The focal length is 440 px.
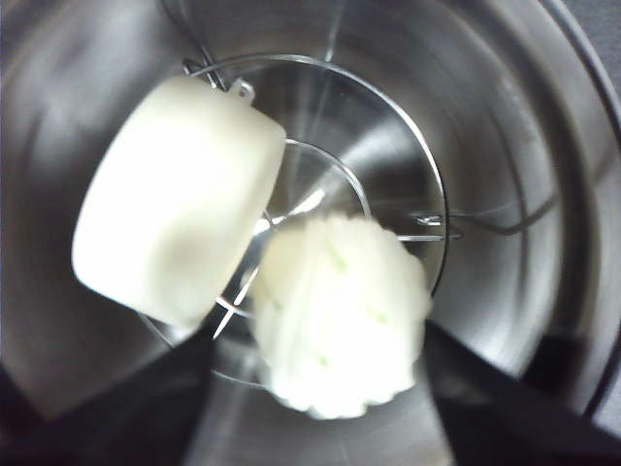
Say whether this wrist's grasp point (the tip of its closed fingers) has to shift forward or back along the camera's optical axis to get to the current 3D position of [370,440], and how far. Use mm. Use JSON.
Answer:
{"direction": "forward", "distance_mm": 40}

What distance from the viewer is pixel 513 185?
0.14 meters

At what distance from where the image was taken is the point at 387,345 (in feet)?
0.35

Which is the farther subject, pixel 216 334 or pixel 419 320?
pixel 216 334

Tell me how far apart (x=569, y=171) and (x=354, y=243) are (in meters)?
0.07

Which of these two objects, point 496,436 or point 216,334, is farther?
point 216,334

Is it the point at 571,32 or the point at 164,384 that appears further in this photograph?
the point at 571,32

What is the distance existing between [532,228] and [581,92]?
0.04 metres

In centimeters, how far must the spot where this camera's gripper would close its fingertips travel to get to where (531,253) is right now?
6.8

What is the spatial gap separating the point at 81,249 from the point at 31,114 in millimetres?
66

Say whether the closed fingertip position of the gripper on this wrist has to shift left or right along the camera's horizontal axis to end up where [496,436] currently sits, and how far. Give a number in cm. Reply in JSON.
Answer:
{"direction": "right", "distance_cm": 3.2}

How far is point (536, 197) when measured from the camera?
0.14 meters

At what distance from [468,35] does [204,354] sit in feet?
0.41

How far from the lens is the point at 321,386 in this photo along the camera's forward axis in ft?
0.36

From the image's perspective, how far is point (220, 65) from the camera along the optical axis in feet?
0.51

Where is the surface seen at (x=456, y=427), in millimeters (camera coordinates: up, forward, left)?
(-45, 100, -31)

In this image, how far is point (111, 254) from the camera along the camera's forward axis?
0.10 metres

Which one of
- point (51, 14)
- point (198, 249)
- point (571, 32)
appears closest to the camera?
point (198, 249)

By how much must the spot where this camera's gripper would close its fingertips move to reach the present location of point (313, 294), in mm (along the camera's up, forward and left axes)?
(13, -11, 2)

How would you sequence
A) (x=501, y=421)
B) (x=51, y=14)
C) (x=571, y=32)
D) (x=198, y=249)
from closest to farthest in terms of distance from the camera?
(x=501, y=421)
(x=198, y=249)
(x=51, y=14)
(x=571, y=32)

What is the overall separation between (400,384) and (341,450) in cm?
7.1

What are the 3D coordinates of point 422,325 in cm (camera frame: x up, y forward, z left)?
(-2.4, 11.3, -2.7)

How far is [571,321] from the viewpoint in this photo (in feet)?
0.39

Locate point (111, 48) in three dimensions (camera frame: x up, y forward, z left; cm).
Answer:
(5.8, 14.0, 6.6)

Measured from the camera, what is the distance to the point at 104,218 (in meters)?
0.10

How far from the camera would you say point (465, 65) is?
0.466 ft

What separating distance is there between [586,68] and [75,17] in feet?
0.52
